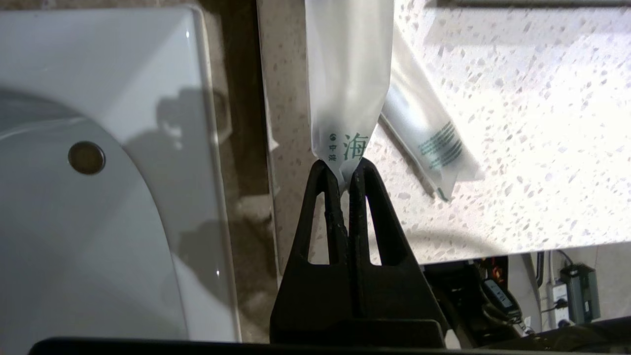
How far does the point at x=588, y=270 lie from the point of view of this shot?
124.4 centimeters
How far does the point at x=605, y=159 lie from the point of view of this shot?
19.9 centimeters
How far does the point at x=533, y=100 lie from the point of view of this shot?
18.8 centimeters
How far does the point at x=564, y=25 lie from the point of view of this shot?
18.0 centimeters
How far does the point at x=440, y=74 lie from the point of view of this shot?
18.1 centimeters
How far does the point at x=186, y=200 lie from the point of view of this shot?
43.2 centimeters
